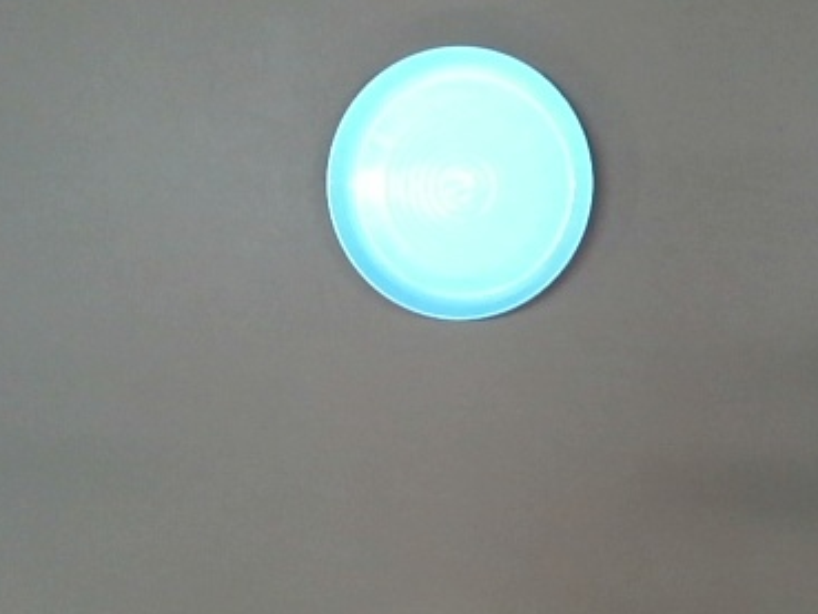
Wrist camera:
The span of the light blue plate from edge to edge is 18 cm.
